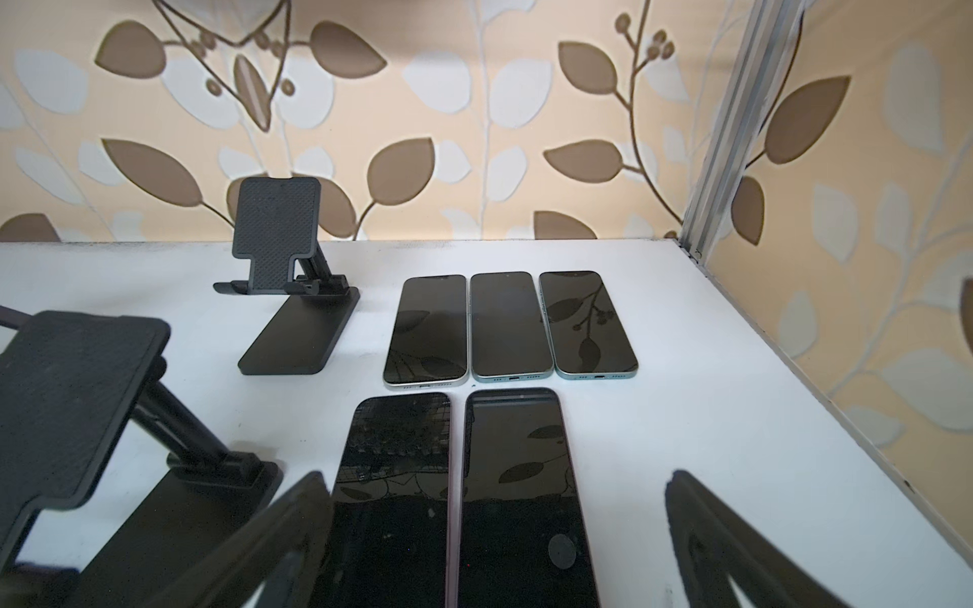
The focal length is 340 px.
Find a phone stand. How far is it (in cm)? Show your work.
Location: (275, 235)
Edge pixels: (251, 177), (312, 373)
Size in pixels = sqrt((312 - 251)^2 + (373 - 177)^2) = 205 px
Physical size: about 16.7 cm
Depth = focal length * physical size / size in pixels = 340 * 16.7 / 205 = 27.7 cm
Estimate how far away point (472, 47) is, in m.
0.399
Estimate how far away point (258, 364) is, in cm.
29.1
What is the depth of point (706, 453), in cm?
23.6
